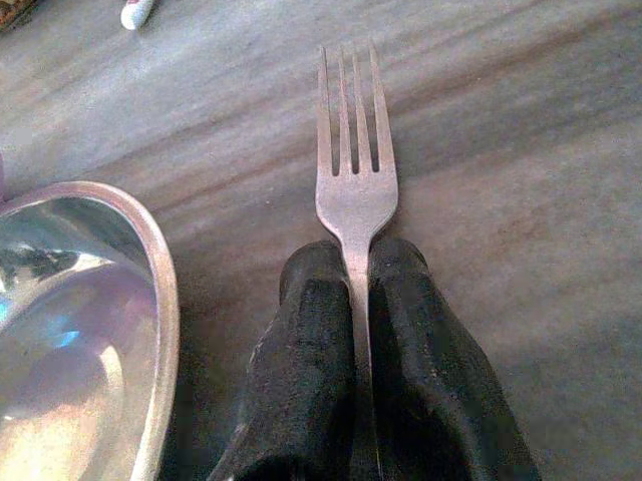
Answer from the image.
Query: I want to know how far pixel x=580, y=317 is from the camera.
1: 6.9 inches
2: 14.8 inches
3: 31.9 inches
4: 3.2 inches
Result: 4
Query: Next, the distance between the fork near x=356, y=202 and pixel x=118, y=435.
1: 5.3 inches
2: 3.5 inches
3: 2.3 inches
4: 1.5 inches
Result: 2
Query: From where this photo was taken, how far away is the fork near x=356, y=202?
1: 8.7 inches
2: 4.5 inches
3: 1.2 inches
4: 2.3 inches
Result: 2
